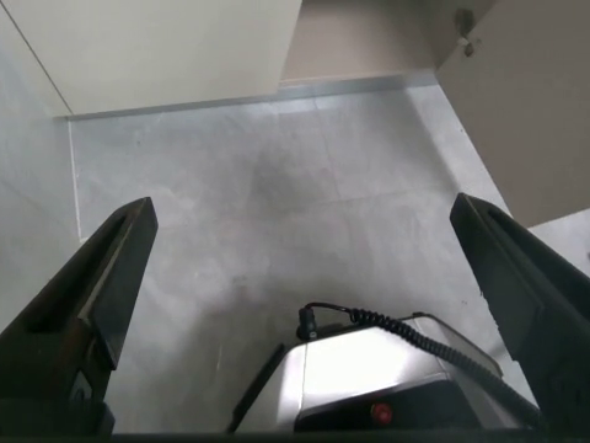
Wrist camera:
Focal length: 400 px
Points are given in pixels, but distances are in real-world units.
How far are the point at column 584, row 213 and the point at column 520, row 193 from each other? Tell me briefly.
Around 36.4 centimeters.
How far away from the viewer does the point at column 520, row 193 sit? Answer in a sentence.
Its depth is about 82.6 centimeters.
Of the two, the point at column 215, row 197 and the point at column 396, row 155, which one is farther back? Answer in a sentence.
The point at column 396, row 155 is deeper.
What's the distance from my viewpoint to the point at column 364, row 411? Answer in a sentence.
The depth is 56.9 centimeters.
